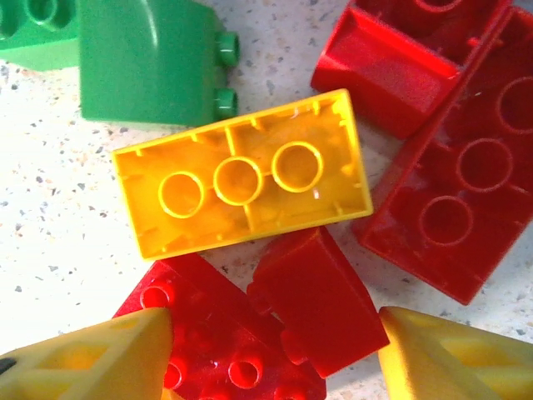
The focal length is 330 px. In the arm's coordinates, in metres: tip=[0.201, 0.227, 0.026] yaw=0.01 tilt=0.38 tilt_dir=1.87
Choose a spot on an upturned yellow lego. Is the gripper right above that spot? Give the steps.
Upturned yellow lego: pixel (241, 185)
Where the gripper would land: (272, 324)
Gap right in the image ≈ -0.008 m
Gap up in the image ≈ 0.040 m
Image right, in the arm's axes = (cos(yaw), sin(yaw)) = (cos(0.01), sin(0.01)) = (1.000, 0.010)
Image up, in the arm's axes = (-sin(yaw), cos(yaw)) = (-0.010, 1.000)
Move = gap right * image right + gap up * image up = -0.008 * (1.000, 0.010) + 0.040 * (-0.010, 1.000) = (-0.008, 0.040) m
Target = tip + move = (0.201, 0.227) + (-0.008, 0.040) = (0.193, 0.267) m
Distance to move = sqrt((-0.008)^2 + 0.040^2) = 0.041 m
Lined up (within 0.02 m)? 0.041 >= 0.02, so no
